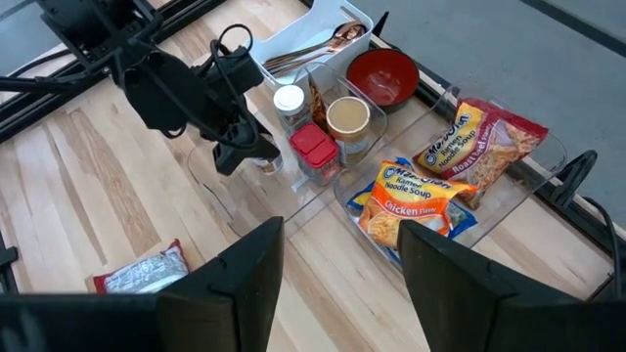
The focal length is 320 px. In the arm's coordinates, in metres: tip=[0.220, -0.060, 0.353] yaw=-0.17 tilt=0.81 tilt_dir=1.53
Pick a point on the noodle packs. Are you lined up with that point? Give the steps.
Noodle packs: at (411, 199)
Spot straight below the gripper: (357, 303)
Gap right in the picture ≈ 0.073 m
Gap up in the picture ≈ 0.112 m
Picture right, in the arm's axes = (cos(yaw), sin(yaw)) = (cos(-0.17), sin(-0.17)) = (0.986, -0.169)
Picture up, in the arm's axes = (-sin(yaw), cos(yaw)) = (0.169, 0.986)
Move = gap right × picture right + gap up × picture up = 0.073 × (0.986, -0.169) + 0.112 × (0.169, 0.986) = (0.091, 0.098) m
Goal = tip + move = (0.220, -0.060) + (0.091, 0.098) = (0.311, 0.038) m
Length of the move = √(0.091² + 0.098²) = 0.134 m
Lined up (within 0.02 m)? 0.134 ≥ 0.02, so no
